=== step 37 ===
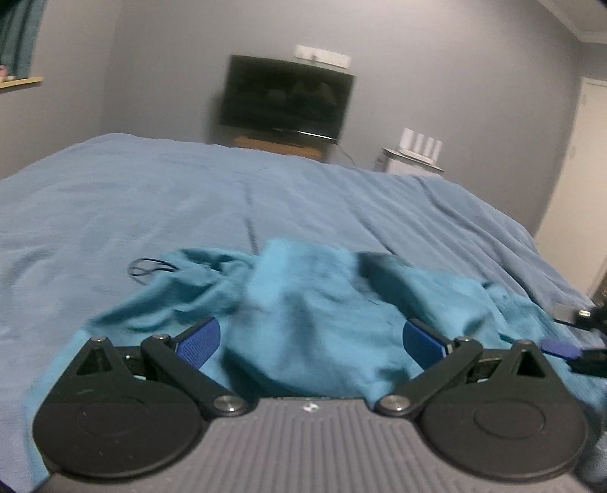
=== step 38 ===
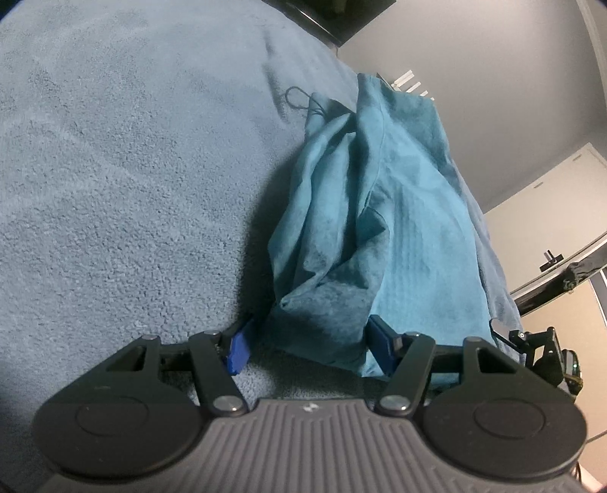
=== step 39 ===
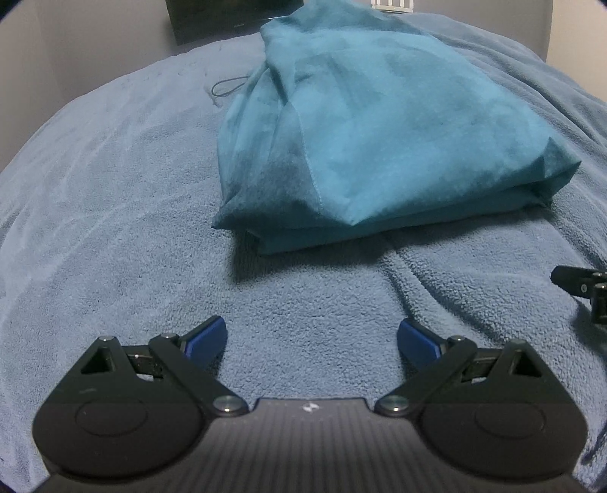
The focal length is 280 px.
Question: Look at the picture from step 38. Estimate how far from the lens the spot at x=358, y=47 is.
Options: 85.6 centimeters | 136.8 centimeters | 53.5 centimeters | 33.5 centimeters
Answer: 136.8 centimeters

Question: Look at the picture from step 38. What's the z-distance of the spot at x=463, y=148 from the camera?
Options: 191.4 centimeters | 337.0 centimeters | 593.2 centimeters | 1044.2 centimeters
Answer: 191.4 centimeters

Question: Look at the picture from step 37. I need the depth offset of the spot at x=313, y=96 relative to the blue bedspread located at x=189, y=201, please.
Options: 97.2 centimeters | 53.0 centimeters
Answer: 97.2 centimeters

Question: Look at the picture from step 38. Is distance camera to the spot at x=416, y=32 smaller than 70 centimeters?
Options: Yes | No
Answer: No

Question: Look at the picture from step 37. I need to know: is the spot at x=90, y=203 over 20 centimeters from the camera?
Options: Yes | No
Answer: Yes

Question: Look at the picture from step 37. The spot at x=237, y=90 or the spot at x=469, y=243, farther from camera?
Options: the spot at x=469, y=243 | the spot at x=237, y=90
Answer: the spot at x=237, y=90

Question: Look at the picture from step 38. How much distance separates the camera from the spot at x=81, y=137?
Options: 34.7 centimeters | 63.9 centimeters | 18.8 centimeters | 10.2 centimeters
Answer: 10.2 centimeters

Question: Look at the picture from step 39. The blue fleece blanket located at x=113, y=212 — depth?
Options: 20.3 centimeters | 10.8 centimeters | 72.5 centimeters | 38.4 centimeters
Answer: 20.3 centimeters

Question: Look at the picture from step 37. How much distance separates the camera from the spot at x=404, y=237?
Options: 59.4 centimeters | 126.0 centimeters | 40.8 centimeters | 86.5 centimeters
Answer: 59.4 centimeters

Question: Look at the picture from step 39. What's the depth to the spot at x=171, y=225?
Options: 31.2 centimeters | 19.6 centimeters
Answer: 19.6 centimeters

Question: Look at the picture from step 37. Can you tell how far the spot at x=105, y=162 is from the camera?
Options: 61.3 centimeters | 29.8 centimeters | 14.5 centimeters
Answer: 61.3 centimeters

